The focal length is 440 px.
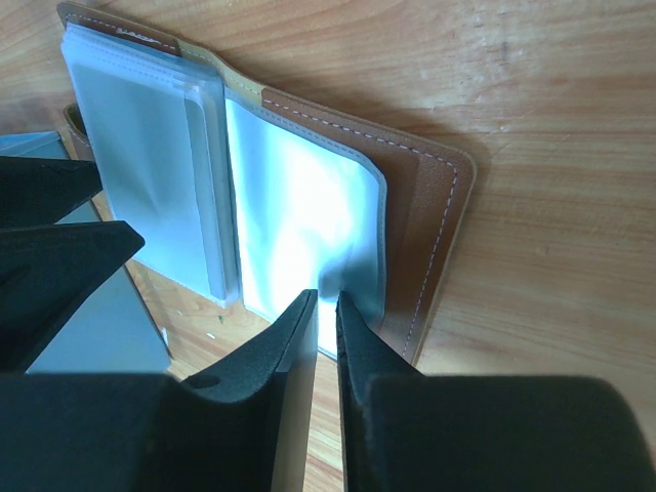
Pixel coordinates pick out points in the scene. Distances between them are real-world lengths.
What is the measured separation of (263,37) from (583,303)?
0.10m

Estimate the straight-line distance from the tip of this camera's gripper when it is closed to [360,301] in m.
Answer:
0.02

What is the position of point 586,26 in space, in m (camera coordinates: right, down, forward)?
(0.045, -0.038, 0.074)

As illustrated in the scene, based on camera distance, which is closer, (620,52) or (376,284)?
(620,52)

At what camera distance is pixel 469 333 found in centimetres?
12.6

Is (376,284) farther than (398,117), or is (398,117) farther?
(376,284)

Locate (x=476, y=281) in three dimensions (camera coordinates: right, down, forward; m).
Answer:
(0.039, 0.009, 0.116)

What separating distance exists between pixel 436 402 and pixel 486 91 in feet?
0.25

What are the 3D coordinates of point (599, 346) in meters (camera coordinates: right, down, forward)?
(0.065, 0.024, 0.103)

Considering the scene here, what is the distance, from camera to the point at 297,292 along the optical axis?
6.17 inches

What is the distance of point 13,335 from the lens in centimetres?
14.9

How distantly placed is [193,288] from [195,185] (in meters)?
0.06

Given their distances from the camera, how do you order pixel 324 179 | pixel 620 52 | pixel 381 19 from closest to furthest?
1. pixel 620 52
2. pixel 381 19
3. pixel 324 179

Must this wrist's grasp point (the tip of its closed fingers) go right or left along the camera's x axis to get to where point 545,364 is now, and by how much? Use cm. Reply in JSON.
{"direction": "right", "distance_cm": 5.9}

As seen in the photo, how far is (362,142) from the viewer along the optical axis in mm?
112

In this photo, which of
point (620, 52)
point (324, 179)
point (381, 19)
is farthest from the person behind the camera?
point (324, 179)

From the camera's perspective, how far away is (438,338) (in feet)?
0.45

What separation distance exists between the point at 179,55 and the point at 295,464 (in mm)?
122

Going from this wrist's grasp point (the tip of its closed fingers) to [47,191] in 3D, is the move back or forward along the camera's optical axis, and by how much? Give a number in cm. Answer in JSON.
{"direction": "forward", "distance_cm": 2.7}

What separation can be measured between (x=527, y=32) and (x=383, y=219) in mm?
53

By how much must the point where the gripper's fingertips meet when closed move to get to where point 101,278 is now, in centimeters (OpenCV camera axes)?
(-8.0, -0.7, 1.1)

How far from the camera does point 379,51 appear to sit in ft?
0.33

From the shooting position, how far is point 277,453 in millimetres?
74

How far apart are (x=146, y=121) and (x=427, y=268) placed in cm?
10.0

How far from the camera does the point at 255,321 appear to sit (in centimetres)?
20.5

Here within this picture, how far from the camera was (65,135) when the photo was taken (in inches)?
9.07

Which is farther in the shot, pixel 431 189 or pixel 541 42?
pixel 431 189
